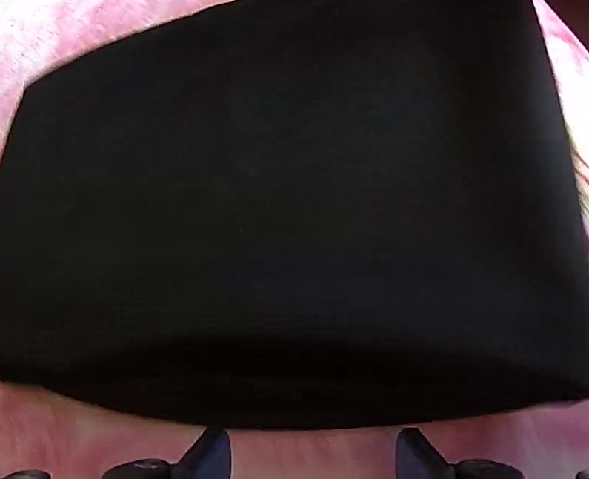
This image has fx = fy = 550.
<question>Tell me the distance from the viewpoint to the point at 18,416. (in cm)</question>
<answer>31.6</answer>
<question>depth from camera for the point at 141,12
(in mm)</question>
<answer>480</answer>
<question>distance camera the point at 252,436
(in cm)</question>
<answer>24.7</answer>
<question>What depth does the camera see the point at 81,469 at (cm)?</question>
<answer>28.2</answer>
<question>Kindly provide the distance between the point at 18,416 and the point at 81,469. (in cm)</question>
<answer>7.0</answer>
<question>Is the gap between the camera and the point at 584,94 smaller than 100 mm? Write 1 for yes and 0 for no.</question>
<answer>0</answer>
